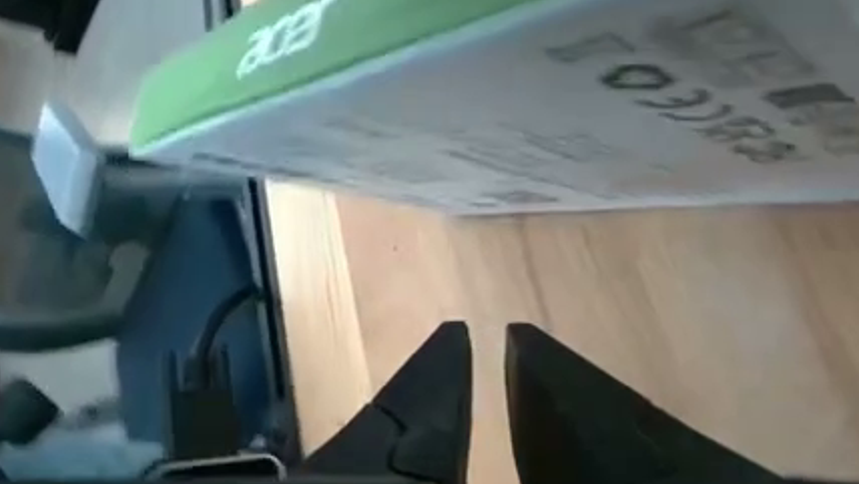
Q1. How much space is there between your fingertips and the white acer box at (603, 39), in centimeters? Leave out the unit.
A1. 6.5

